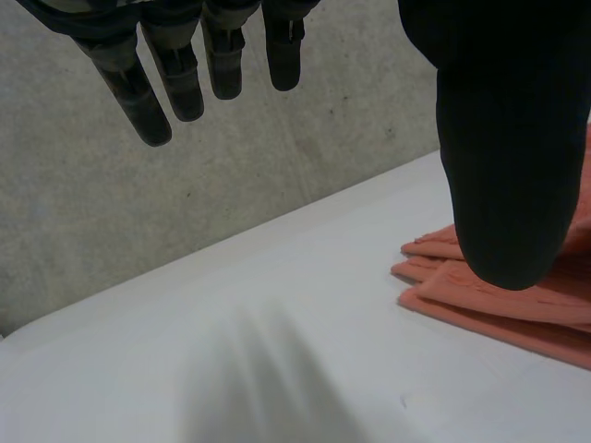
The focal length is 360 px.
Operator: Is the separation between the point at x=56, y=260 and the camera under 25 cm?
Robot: no
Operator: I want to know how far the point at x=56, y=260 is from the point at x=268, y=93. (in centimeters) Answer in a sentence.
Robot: The segment joining the point at x=56, y=260 and the point at x=268, y=93 has a length of 46.0 cm.
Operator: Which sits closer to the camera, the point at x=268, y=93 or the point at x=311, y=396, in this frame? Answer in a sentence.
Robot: The nearer to the camera, of the point at x=268, y=93 and the point at x=311, y=396, is the point at x=311, y=396.
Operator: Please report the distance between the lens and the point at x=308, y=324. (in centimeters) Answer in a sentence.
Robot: Seen from the camera, the point at x=308, y=324 lies at a depth of 29.3 cm.
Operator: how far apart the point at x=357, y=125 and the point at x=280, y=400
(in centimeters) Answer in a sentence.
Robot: The 3D distance between the point at x=357, y=125 and the point at x=280, y=400 comes to 60.2 cm.
